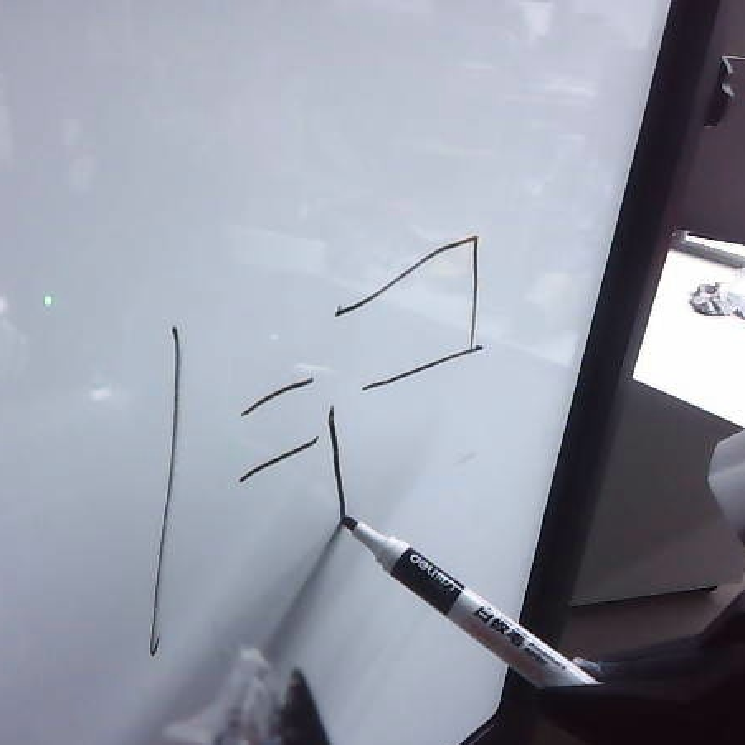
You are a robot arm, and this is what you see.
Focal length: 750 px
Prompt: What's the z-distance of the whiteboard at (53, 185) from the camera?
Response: Approximately 19 cm

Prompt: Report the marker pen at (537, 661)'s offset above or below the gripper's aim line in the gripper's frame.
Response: 15 cm down

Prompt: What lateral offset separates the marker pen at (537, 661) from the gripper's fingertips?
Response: 8 cm to the right

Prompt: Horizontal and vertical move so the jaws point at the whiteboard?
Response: 7 cm to the left, then 3 cm up

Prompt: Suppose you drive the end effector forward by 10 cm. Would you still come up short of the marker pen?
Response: Yes

